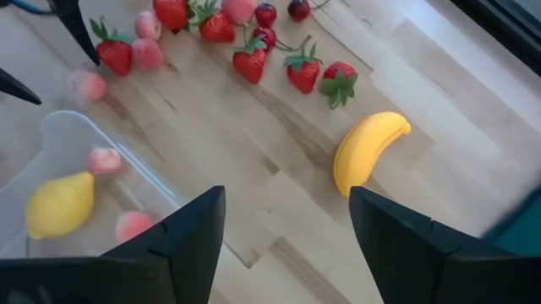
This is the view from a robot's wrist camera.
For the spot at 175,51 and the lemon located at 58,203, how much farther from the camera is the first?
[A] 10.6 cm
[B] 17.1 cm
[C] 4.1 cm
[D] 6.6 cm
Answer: D
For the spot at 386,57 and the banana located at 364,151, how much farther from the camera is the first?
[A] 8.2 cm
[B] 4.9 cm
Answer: B
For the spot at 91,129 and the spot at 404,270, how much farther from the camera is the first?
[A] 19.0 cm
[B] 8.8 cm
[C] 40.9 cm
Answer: A
